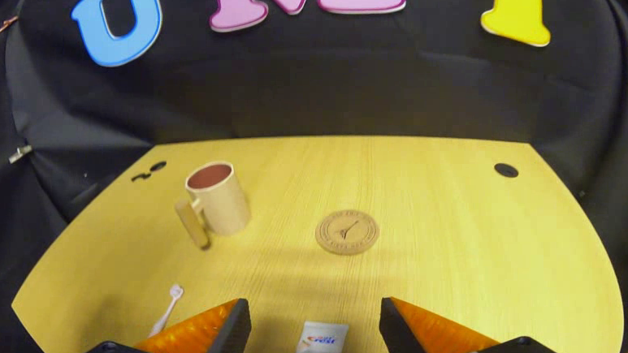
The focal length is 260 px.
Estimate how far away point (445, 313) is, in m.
0.239
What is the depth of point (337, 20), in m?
0.379
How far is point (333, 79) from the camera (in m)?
0.493
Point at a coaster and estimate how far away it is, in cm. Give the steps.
Location: (348, 230)
Endpoints: (315, 232), (378, 232)
Size in pixels = 378 - 315 = 63 px
Actual size: about 9.1 cm
Depth = focal length * actual size / size in pixels = 260 * 9.1 / 63 = 37.6 cm
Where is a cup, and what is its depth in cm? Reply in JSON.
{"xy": [217, 200], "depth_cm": 35.1}
